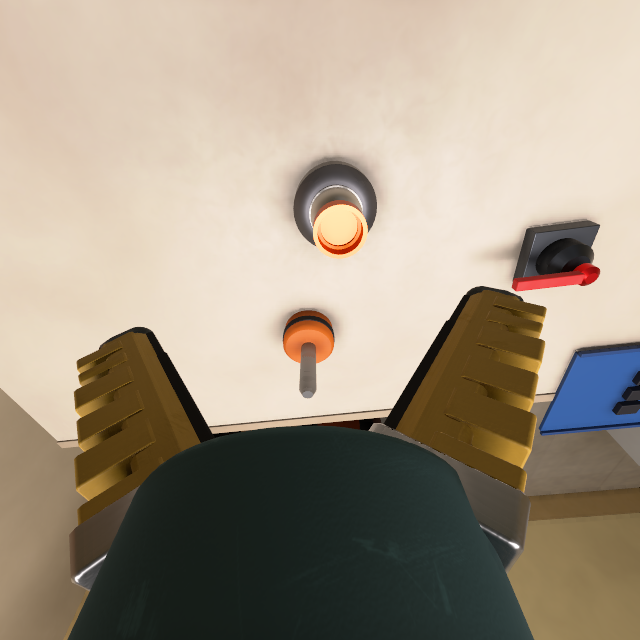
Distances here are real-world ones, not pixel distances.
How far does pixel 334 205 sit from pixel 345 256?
0.060 metres

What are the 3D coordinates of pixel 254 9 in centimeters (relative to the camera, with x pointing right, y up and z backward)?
(-7.0, 33.4, -32.1)

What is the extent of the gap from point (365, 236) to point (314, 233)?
2.30 inches

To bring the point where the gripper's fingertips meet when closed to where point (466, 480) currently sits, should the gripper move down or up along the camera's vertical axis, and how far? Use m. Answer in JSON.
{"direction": "down", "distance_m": 0.019}

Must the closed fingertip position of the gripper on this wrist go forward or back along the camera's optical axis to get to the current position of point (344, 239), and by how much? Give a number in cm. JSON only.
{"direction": "forward", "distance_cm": 24.5}

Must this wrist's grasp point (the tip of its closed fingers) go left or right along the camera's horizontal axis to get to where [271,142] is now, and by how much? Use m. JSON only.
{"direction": "left", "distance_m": 0.059}

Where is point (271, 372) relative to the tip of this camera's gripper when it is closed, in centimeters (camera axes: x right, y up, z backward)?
(-9.8, -10.3, -51.2)

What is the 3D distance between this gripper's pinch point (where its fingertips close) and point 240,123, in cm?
37.9

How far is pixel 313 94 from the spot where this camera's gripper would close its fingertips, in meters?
0.375

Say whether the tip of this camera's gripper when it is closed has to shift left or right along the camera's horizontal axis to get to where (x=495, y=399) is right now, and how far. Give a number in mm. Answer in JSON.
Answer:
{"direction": "right", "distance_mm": 45}

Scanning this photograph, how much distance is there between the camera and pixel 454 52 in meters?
0.344

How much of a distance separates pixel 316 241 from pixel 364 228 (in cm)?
5.6

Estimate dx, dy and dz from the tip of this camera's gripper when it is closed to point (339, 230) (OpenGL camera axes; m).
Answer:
(0.028, 0.114, -0.238)

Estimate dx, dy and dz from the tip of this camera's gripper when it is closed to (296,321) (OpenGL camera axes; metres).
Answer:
(-0.036, 0.005, -0.398)

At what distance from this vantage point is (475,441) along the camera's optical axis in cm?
6.2

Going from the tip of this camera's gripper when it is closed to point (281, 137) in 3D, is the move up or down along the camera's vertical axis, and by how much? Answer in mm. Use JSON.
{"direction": "up", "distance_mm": 245}

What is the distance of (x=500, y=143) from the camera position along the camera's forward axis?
398 mm

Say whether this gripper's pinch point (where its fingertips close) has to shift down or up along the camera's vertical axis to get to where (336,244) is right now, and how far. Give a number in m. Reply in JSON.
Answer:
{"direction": "up", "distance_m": 0.100}

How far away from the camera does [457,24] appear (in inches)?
13.03

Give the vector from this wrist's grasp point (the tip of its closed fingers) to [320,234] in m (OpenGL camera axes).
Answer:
(0.005, 0.109, -0.236)
